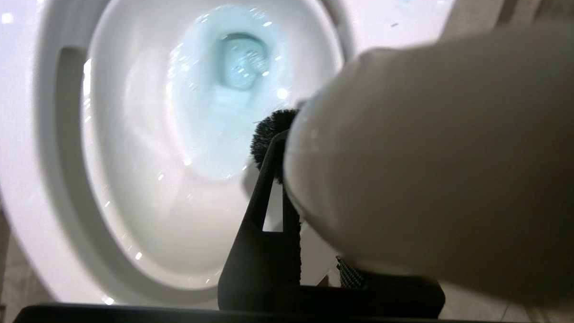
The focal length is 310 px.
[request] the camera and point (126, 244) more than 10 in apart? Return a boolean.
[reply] True
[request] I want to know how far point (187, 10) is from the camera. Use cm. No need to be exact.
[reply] 36
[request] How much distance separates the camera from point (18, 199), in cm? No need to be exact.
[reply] 28
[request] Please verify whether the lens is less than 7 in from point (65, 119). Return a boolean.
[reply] False
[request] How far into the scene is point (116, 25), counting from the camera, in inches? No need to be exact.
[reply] 13
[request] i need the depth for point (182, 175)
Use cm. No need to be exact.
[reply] 41
